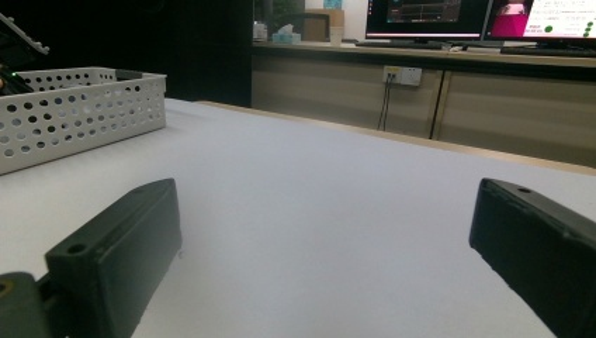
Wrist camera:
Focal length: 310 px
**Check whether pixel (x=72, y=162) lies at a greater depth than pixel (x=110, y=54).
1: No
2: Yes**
1

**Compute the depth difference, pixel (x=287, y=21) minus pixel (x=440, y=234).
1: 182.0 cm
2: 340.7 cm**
1

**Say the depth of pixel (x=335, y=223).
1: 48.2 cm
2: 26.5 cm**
2

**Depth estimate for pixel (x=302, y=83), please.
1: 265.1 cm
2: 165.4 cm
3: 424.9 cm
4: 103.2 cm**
2

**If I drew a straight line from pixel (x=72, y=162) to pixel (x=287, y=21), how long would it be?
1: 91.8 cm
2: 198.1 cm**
2

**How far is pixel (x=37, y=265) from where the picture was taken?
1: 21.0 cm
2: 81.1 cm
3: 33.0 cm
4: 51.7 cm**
1

